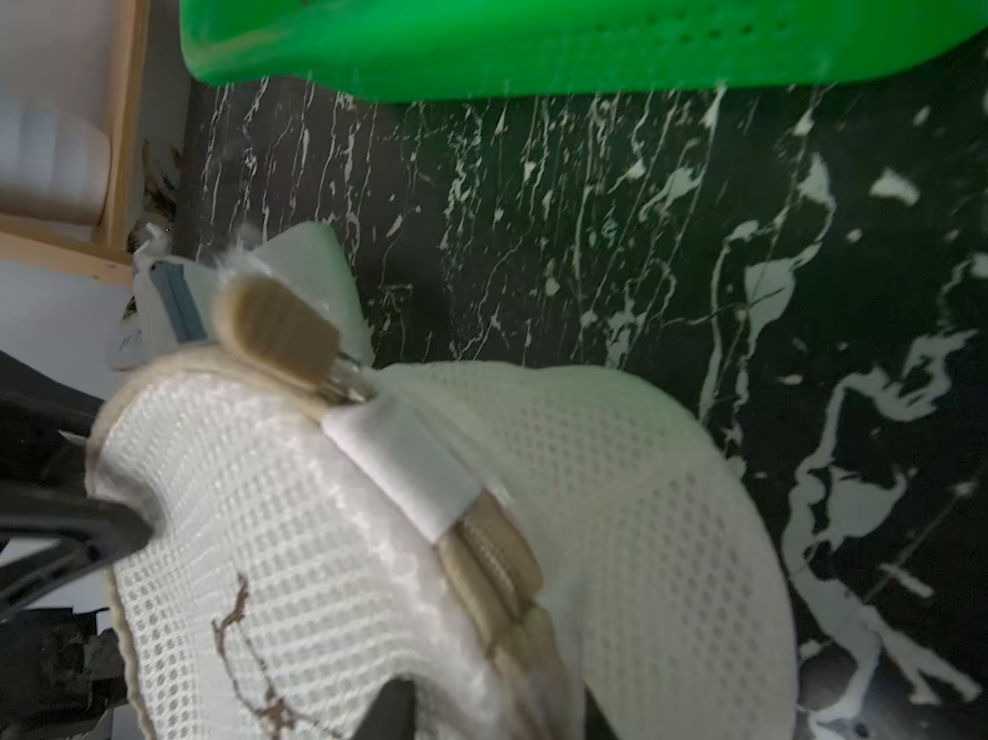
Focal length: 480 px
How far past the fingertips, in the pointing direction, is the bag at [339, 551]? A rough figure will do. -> 1 centimeter
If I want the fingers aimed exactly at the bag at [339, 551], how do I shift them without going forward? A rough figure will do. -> Left 3 centimeters / up 3 centimeters
